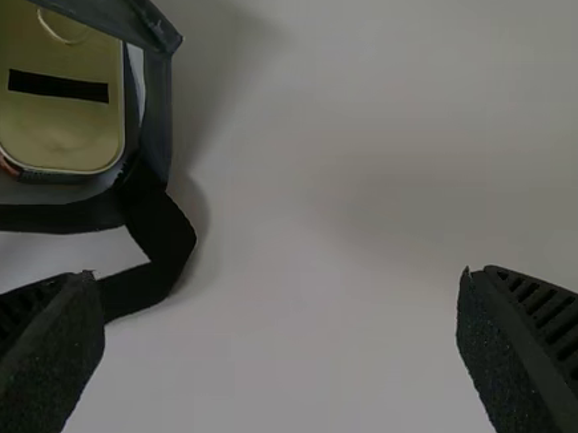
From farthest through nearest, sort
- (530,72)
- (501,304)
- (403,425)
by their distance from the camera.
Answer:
1. (530,72)
2. (403,425)
3. (501,304)

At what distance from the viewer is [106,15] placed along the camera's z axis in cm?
21.1

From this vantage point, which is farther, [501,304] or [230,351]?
[230,351]

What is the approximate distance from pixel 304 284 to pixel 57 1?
0.144 m

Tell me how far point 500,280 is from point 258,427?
0.148 meters

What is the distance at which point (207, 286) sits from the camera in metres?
0.248

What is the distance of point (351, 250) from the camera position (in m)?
0.229

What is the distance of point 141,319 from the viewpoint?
0.255 m

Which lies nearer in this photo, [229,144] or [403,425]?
[403,425]

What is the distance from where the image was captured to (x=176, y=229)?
0.261 metres

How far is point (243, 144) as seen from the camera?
0.268m

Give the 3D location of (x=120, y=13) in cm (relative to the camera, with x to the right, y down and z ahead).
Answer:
(-6.8, -8.1, 21.8)

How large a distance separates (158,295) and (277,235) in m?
0.065

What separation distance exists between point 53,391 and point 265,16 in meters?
0.244

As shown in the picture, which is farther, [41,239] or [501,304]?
[41,239]

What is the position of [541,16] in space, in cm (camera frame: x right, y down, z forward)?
(11.4, -9.0, 23.4)

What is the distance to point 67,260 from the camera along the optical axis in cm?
28.3

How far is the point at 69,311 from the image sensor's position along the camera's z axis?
0.333 feet

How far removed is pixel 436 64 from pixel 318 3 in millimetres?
77

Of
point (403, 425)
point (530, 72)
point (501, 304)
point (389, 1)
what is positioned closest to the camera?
point (501, 304)

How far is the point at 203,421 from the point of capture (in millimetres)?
227

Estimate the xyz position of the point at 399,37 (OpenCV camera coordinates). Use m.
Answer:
(0.054, -0.087, 0.257)

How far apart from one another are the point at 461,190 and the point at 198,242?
0.413ft
